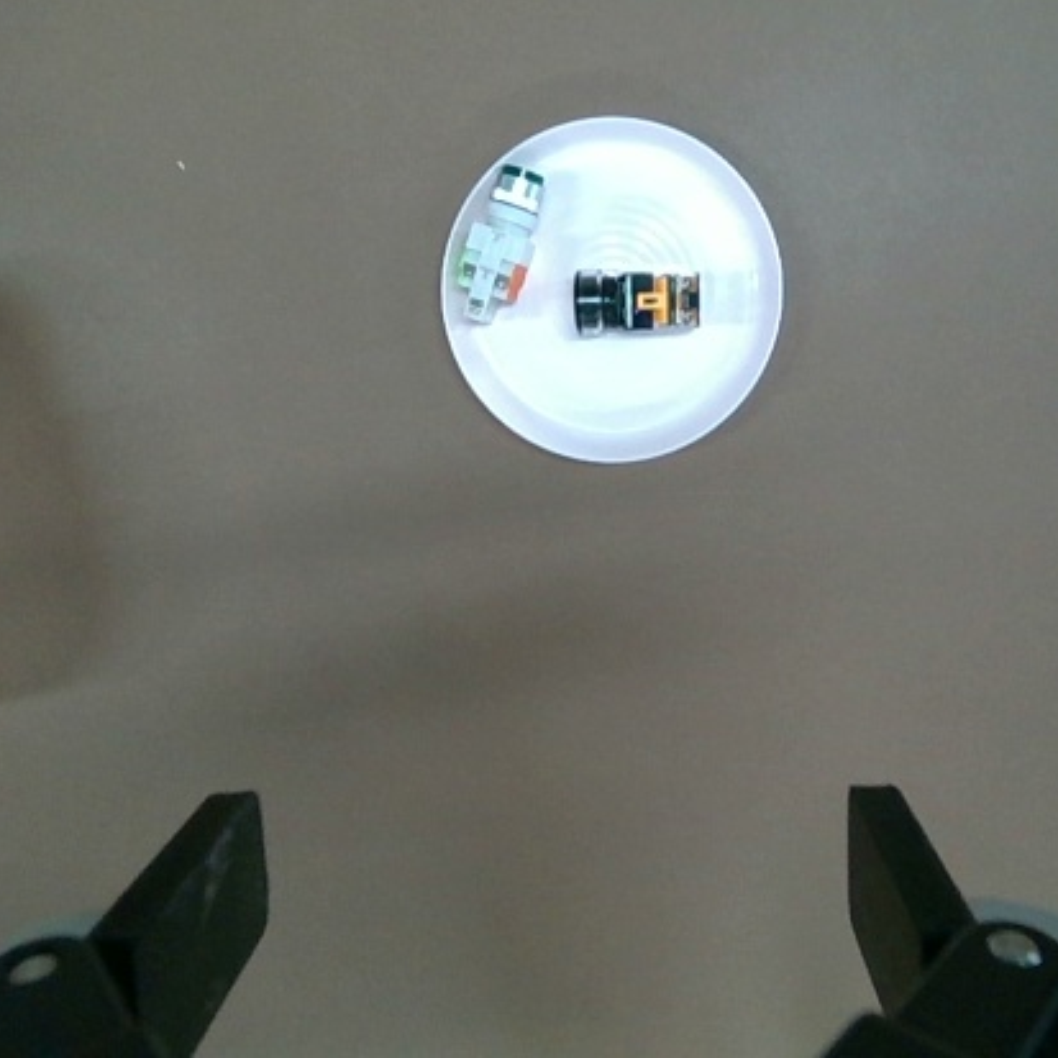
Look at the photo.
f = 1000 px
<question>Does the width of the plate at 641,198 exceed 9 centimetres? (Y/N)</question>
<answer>Y.</answer>
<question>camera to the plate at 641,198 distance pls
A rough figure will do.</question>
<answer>Looks like 0.54 metres.</answer>
